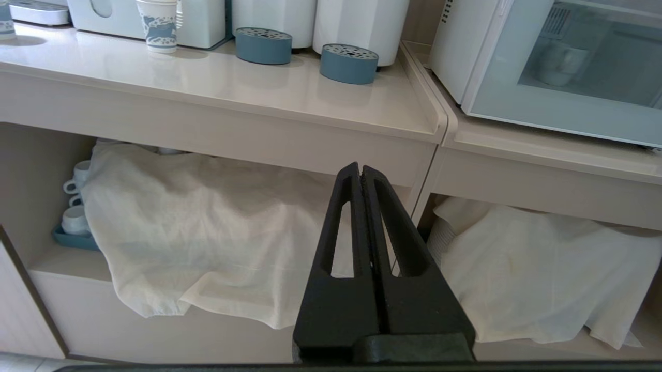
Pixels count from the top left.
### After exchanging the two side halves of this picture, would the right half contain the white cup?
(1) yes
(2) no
1

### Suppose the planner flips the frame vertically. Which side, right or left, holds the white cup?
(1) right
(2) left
2

